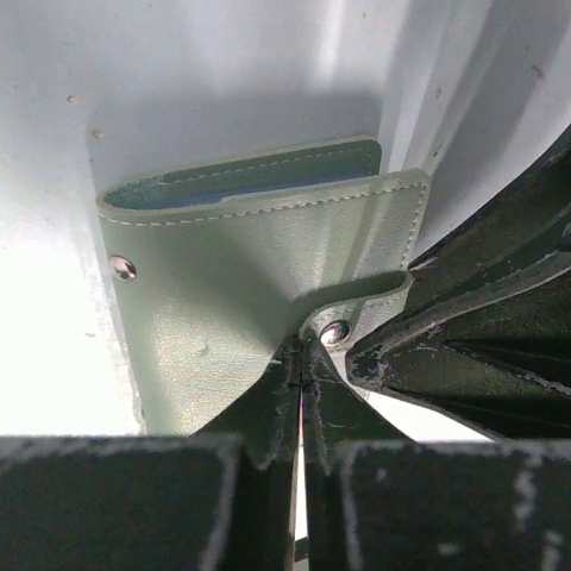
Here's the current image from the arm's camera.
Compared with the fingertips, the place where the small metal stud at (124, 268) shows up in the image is higher.
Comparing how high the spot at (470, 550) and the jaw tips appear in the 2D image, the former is lower.
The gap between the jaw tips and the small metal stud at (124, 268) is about 2.2 in.
